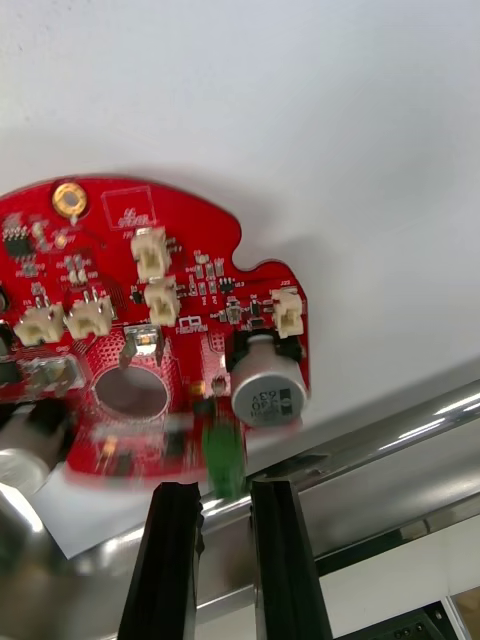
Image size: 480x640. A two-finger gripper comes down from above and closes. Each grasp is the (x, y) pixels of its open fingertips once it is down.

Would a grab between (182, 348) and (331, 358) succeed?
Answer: Yes

